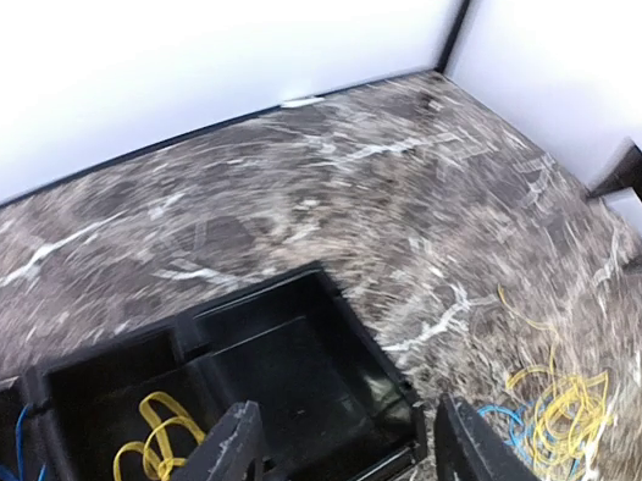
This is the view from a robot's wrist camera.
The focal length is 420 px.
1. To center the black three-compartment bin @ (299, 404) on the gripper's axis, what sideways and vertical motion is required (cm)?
You'd move 3.7 centimetres to the left and 20.0 centimetres down.
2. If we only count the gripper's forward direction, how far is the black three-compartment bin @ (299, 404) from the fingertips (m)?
Roughly 0.160 metres ahead of the tips.
